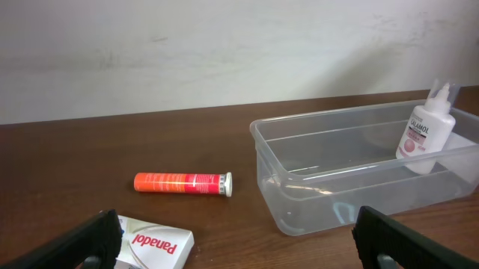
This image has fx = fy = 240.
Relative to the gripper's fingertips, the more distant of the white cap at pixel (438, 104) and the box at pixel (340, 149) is the white cap.
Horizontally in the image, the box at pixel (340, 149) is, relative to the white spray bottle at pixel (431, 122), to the left.
